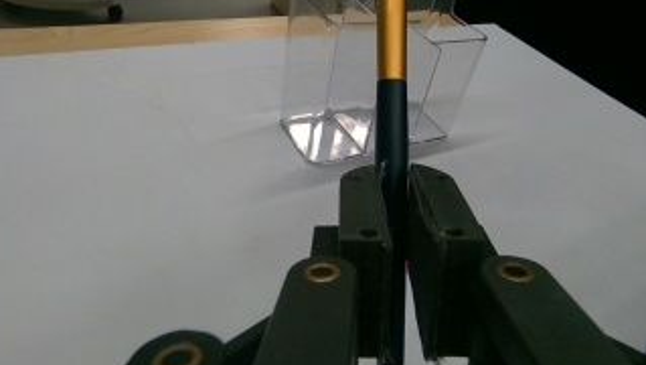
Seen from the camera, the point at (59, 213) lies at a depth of 24.4 centimeters.
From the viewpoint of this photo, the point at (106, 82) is 34.3 centimeters away.
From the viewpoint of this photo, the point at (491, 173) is 32.4 centimeters away.
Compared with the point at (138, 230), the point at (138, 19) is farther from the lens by 150.0 centimeters.
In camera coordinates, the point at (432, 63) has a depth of 28.6 centimeters.
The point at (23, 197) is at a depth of 24.8 centimeters.
